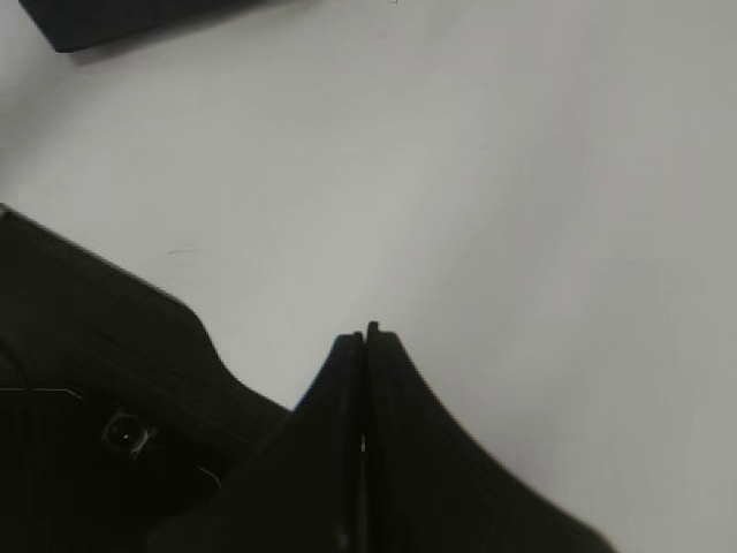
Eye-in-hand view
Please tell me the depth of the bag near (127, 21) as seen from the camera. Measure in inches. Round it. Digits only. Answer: 15
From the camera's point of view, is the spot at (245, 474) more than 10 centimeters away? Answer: no
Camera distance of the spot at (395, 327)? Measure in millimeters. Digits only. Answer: 339
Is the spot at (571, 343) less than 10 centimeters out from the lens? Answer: no
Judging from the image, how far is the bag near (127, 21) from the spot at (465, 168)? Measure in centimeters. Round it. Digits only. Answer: 24
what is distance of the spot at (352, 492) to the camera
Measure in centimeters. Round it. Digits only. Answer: 7
